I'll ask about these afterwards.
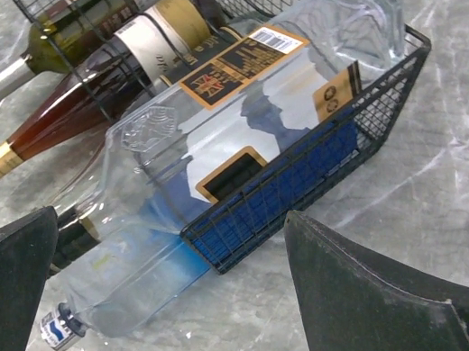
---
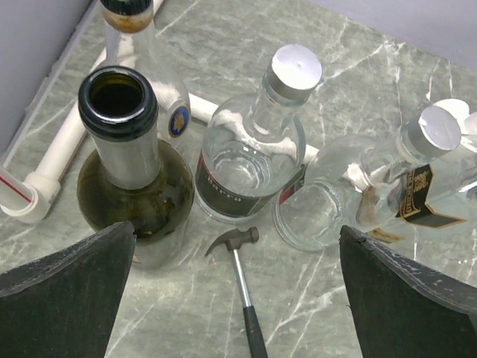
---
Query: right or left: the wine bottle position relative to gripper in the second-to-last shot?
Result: Left.
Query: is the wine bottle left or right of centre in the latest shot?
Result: Left.
